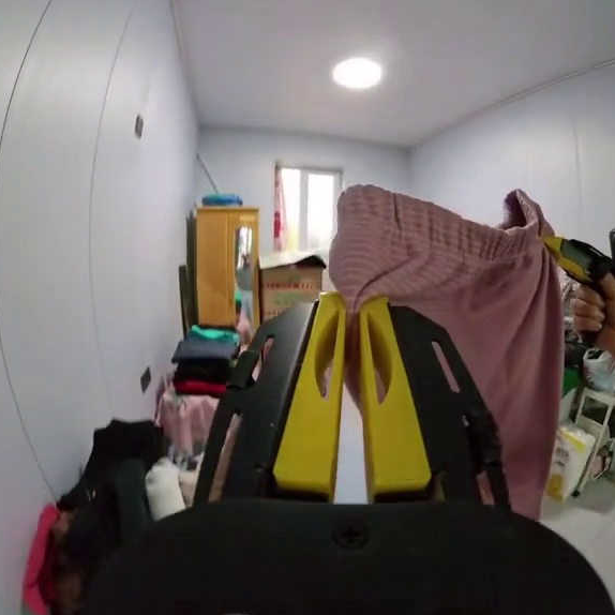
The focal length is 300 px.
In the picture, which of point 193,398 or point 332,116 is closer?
point 193,398

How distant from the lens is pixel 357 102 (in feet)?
8.59

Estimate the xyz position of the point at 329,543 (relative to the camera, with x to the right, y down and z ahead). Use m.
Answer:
(0.003, 0.042, 0.045)

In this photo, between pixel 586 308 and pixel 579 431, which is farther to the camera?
pixel 579 431

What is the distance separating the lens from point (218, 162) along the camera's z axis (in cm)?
336.9

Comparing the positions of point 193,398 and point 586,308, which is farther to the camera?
point 193,398

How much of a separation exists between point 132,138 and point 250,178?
7.529 ft

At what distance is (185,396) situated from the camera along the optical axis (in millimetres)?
1580

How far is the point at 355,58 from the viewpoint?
190.8 cm

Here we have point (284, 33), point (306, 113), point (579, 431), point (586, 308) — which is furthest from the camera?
point (306, 113)

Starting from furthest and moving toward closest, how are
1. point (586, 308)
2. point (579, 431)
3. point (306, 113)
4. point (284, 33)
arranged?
point (306, 113), point (284, 33), point (579, 431), point (586, 308)

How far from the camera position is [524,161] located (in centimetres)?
190.3

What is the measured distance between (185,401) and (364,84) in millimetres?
2857

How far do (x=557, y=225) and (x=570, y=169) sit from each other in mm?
436

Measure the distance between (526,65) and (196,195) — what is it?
3.46m

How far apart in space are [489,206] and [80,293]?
9.801ft

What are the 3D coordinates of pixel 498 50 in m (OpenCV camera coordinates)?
(1.277, -1.830, 1.374)

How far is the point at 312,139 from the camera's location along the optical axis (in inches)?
138.05

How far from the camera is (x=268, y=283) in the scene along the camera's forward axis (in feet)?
9.78

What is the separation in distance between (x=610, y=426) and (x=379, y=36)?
10.095 feet

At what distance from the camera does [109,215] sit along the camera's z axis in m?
1.13

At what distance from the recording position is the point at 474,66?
65.02 inches

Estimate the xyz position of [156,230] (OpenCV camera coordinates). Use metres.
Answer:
(-1.032, -0.506, 1.907)
